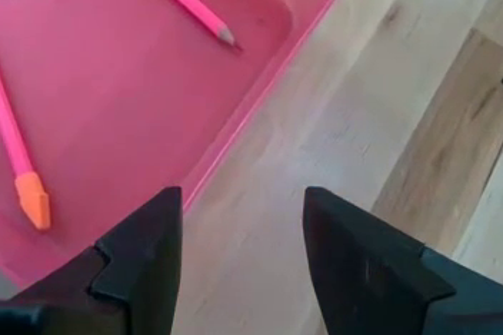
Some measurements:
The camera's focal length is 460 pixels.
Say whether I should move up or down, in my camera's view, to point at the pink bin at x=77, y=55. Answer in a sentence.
Aiming the end effector at the pink bin at x=77, y=55 requires, in the camera image, a move up.

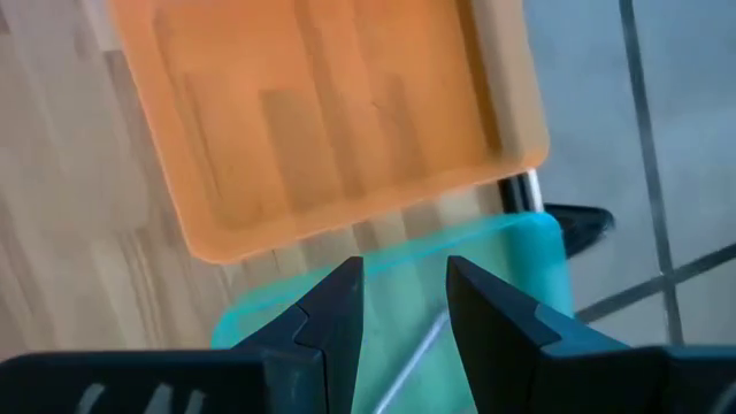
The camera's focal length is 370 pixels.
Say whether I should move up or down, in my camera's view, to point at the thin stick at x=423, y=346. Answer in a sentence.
Aiming the end effector at the thin stick at x=423, y=346 requires, in the camera image, a move down.

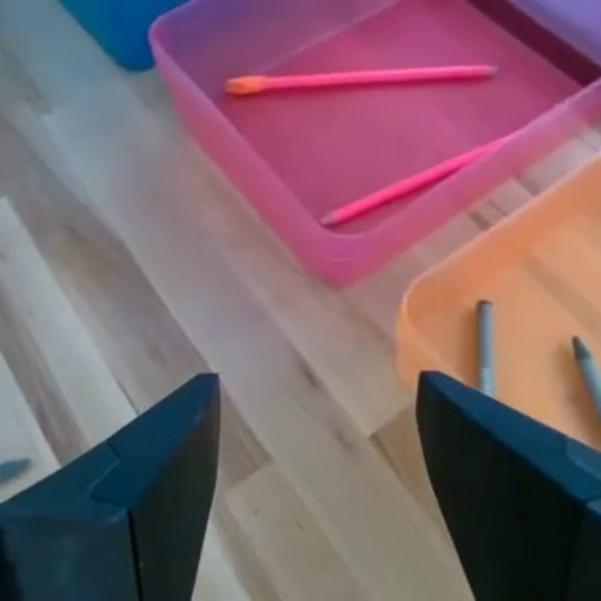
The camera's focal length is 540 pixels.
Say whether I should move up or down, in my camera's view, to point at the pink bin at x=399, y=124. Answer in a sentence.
Aiming the end effector at the pink bin at x=399, y=124 requires, in the camera image, a move up.

